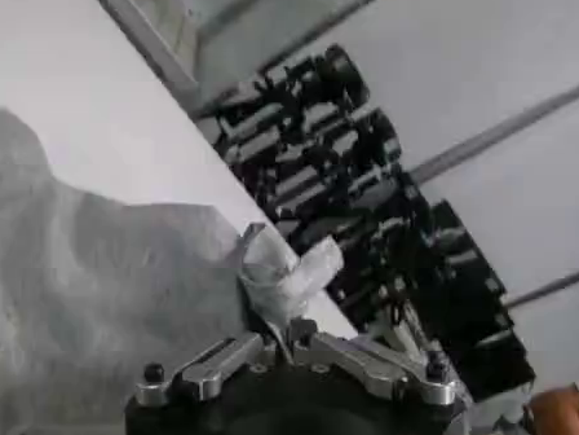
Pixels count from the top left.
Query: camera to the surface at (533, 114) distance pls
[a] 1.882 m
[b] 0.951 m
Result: [a]
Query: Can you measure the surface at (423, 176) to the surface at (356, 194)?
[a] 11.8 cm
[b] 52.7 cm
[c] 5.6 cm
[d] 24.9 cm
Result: [b]
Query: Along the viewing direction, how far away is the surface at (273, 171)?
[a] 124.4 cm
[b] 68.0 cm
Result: [a]
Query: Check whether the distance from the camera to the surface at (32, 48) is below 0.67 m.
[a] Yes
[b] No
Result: [a]
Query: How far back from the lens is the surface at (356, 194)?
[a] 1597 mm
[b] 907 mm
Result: [a]
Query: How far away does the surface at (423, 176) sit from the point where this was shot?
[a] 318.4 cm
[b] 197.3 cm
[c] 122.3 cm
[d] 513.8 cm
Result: [b]
